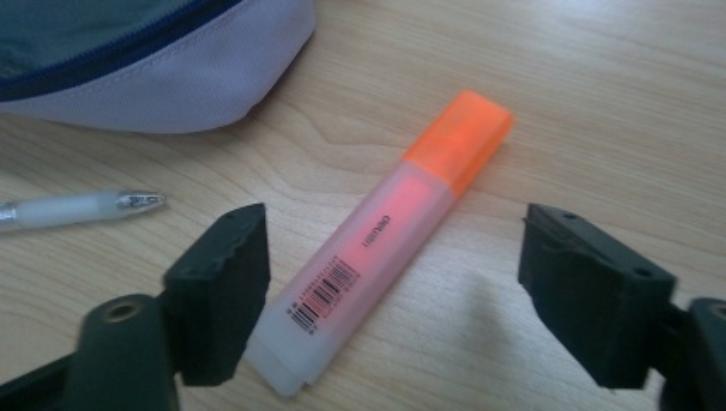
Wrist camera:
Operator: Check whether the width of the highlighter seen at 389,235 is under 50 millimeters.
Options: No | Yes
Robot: Yes
